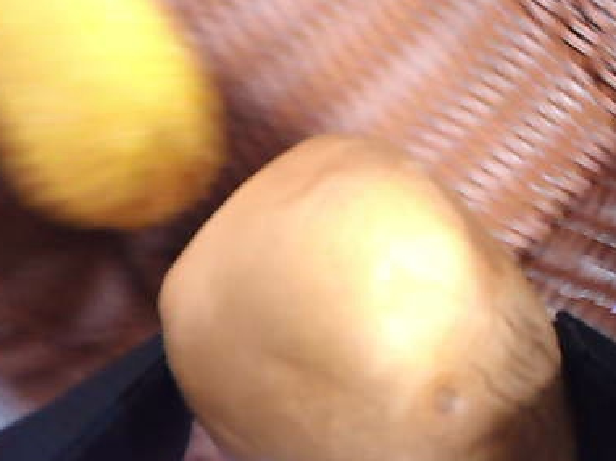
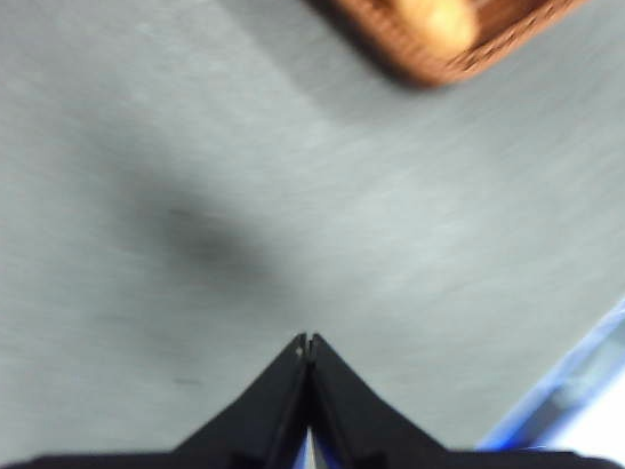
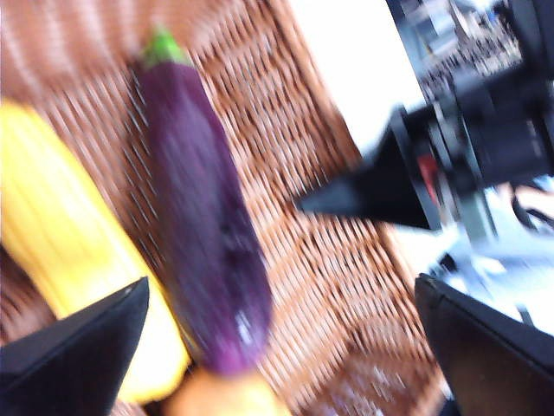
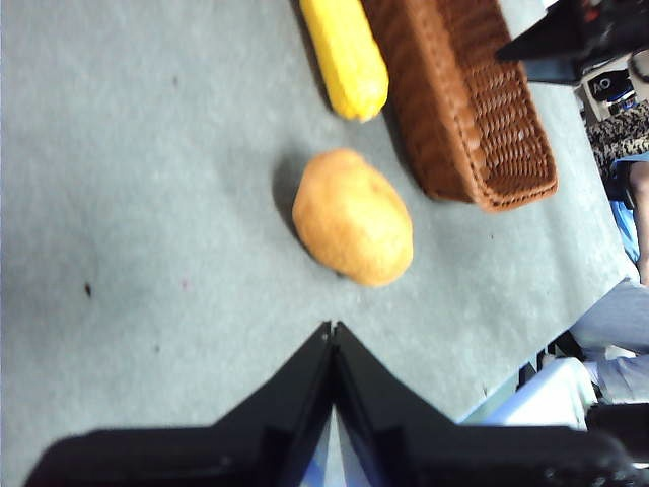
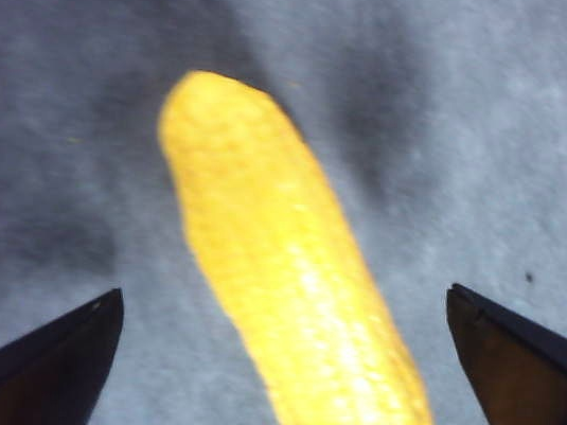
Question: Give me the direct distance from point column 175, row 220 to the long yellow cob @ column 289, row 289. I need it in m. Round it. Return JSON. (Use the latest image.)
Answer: {"answer_m": 0.05}

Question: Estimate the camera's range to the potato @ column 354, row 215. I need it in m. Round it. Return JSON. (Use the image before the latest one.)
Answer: {"answer_m": 0.25}

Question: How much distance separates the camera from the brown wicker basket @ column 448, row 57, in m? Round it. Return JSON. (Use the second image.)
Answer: {"answer_m": 0.42}

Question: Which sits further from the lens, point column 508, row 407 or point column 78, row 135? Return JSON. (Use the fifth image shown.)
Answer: {"answer": "point column 78, row 135"}

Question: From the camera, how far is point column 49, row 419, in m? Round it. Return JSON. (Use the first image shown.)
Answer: {"answer_m": 0.10}

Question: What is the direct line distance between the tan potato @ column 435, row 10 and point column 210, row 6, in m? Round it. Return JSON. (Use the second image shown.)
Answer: {"answer_m": 0.19}

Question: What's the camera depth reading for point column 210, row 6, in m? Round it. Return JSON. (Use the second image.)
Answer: {"answer_m": 0.46}

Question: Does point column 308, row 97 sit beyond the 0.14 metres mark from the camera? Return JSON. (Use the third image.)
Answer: {"answer": true}

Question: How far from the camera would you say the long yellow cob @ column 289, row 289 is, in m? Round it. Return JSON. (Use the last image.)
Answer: {"answer_m": 0.13}

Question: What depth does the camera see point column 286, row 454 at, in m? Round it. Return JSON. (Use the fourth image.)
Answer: {"answer_m": 0.07}

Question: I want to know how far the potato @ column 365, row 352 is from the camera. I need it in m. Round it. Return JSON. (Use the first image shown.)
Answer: {"answer_m": 0.09}

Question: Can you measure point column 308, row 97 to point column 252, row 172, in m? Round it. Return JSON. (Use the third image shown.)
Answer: {"answer_m": 0.06}

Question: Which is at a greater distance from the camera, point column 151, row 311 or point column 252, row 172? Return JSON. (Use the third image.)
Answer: {"answer": "point column 252, row 172"}

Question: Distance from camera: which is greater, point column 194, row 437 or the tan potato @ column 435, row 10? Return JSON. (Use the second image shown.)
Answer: {"answer": "tan potato @ column 435, row 10"}

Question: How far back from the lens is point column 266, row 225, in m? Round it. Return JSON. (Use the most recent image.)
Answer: {"answer_m": 0.12}

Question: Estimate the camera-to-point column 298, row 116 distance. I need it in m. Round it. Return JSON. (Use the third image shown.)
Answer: {"answer_m": 0.23}

